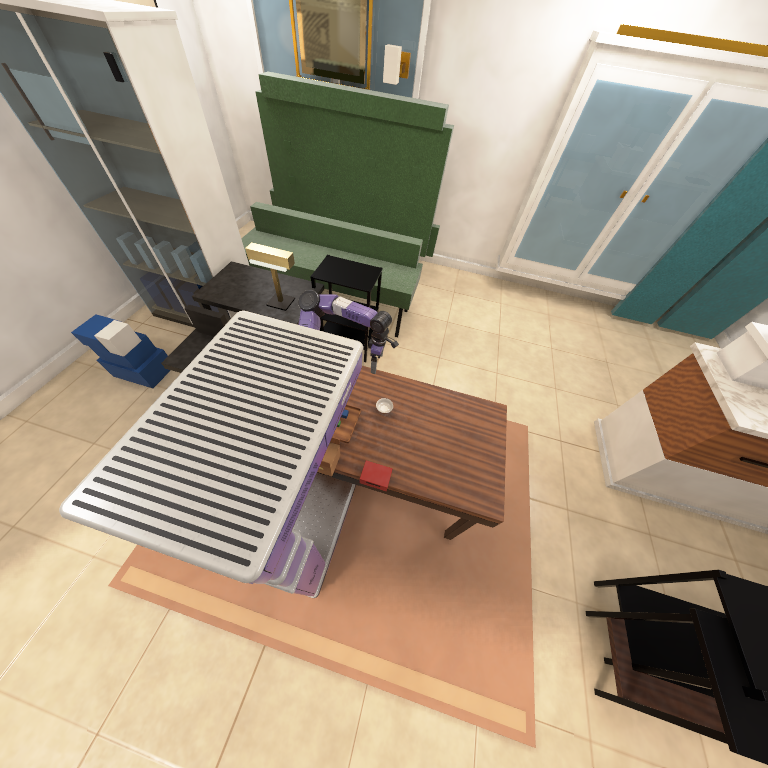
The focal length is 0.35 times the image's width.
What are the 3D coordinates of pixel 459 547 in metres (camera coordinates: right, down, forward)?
(0.517, 1.120, 2.024)

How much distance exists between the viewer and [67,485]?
2055mm

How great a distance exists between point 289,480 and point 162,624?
1768mm

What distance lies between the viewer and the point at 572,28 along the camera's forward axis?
238.2 centimetres

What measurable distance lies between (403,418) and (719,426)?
180.6 cm

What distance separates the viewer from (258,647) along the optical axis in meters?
1.65

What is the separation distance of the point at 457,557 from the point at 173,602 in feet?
5.72

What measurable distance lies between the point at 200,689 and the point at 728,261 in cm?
546.7

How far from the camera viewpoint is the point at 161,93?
1.65 m

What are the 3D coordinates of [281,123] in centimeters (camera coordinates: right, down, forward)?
(-96.3, -244.7, 277.7)

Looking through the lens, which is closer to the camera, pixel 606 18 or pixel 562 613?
pixel 562 613

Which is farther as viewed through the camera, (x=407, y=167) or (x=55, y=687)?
(x=407, y=167)

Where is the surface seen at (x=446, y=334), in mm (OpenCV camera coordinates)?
(701, -555, 3314)

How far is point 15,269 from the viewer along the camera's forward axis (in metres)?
2.17

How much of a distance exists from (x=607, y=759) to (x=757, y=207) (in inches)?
167.92

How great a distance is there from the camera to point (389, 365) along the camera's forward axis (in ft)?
9.74

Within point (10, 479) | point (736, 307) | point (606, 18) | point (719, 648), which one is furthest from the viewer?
point (736, 307)

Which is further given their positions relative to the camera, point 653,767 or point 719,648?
point 653,767

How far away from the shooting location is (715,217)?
2756mm

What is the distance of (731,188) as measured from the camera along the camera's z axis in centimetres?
258.2

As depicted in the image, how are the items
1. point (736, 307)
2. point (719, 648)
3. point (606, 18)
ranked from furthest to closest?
1. point (736, 307)
2. point (606, 18)
3. point (719, 648)

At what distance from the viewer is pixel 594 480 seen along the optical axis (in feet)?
7.96

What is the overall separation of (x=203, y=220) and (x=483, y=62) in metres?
2.82
